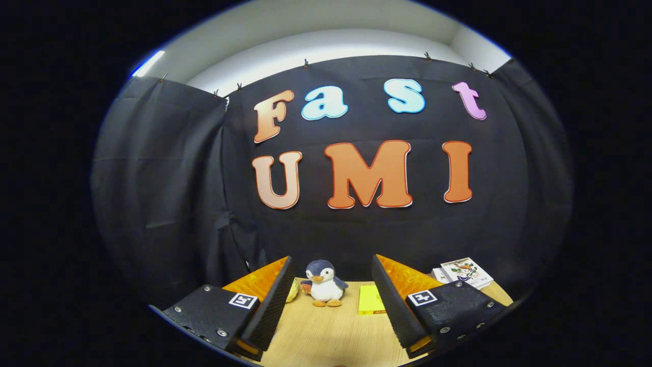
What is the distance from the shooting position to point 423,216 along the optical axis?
619mm

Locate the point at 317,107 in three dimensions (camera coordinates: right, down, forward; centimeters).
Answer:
(-7.4, -47.5, 74.3)

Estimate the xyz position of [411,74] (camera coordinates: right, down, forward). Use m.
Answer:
(0.408, -0.676, 0.579)

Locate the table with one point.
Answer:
(326,336)

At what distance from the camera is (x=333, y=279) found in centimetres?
49.7

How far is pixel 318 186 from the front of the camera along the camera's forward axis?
76.3cm

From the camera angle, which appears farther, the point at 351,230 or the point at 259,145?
the point at 259,145

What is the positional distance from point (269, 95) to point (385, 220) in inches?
41.58

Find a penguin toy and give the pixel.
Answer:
(323, 289)

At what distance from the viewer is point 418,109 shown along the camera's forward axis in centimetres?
59.2

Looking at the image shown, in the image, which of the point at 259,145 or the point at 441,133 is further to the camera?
the point at 259,145

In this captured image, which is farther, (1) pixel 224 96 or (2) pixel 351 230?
(1) pixel 224 96

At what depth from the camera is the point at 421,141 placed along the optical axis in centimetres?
60.5

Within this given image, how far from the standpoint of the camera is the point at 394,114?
0.630m

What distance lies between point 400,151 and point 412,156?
55 millimetres

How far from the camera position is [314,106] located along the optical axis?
747 mm

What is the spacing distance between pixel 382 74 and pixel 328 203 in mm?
805

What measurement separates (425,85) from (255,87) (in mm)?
1092

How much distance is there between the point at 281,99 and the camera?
816 millimetres
